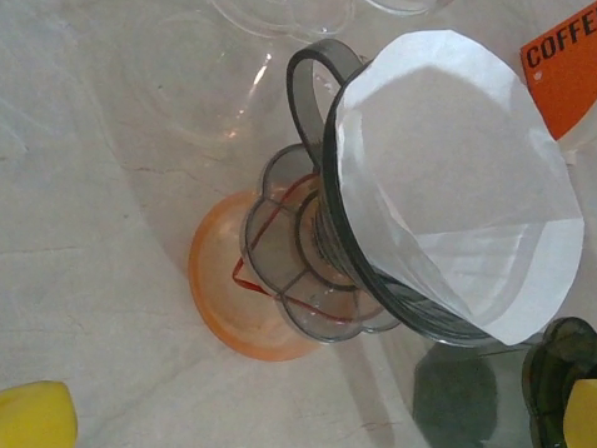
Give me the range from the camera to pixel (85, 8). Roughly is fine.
29cm
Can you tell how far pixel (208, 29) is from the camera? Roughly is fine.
33cm
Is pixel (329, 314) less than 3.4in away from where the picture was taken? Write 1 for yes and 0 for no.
0
